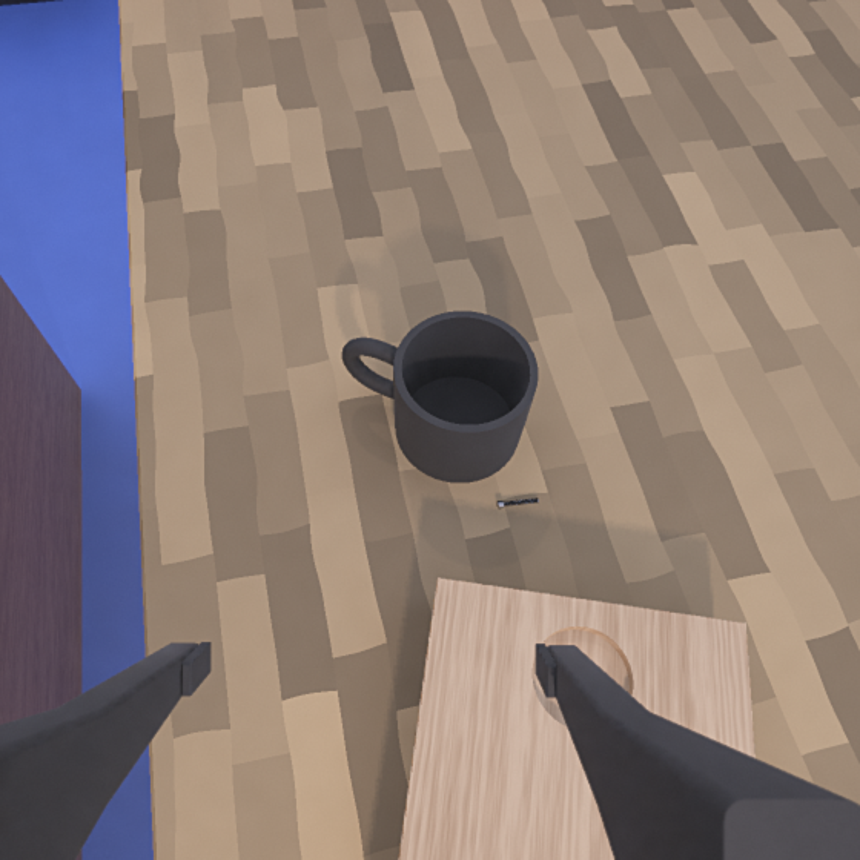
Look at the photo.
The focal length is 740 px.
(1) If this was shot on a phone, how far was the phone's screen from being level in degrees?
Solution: approx. 29°
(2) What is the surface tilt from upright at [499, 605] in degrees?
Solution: approx. 90°
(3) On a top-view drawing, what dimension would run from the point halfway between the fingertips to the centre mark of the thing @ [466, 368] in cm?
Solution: approx. 18.0 centimetres
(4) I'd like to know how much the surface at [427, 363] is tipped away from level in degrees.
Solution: approx. 89°
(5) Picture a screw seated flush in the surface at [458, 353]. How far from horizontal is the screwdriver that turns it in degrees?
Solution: approx. 1°
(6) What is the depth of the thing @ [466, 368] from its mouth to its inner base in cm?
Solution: approx. 5.8 centimetres
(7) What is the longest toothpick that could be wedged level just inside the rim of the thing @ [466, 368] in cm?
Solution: approx. 6.6 centimetres
